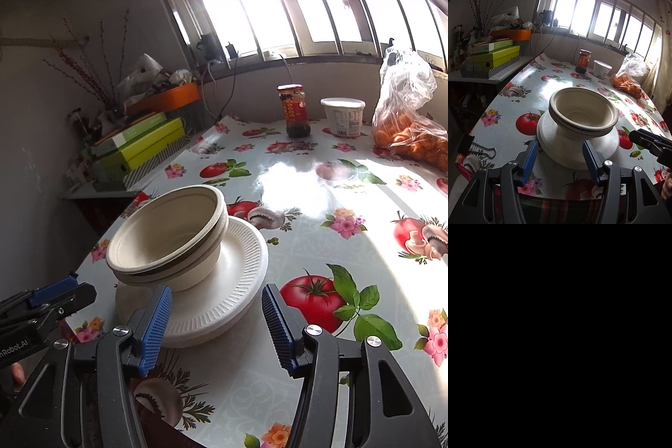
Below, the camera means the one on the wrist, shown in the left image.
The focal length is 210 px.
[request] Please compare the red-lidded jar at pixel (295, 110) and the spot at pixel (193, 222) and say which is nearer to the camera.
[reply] spot at pixel (193, 222)
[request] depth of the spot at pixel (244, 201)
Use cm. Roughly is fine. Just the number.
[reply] 33
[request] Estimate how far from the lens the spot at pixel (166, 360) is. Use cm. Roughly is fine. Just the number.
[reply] 16
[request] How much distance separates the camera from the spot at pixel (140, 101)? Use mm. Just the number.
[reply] 669
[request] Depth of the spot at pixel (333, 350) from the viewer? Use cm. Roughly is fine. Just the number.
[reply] 6
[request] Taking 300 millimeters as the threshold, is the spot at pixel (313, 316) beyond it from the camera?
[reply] Nope.
